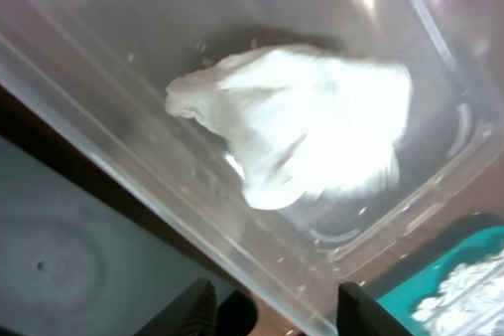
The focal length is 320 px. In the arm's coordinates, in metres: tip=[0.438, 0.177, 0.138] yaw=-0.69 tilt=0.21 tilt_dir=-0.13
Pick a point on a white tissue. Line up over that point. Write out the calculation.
White tissue: at (307, 107)
Spot straight below the gripper: (245, 179)
Error right in the picture ≈ 0.037 m
Error up in the picture ≈ 0.041 m
Picture right, in the arm's axes = (cos(yaw), sin(yaw)) = (cos(-0.69), sin(-0.69)) = (0.771, -0.637)
Picture up, in the arm's axes = (-sin(yaw), cos(yaw)) = (0.637, 0.771)
Move = error right * picture right + error up * picture up = 0.037 * (0.771, -0.637) + 0.041 * (0.637, 0.771) = (0.055, 0.008) m
Goal = tip + move = (0.438, 0.177) + (0.055, 0.008) = (0.493, 0.185) m
Distance to move = sqrt(0.055^2 + 0.008^2) = 0.056 m
Already lined up (within 0.02 m)? 0.056 >= 0.02, so no
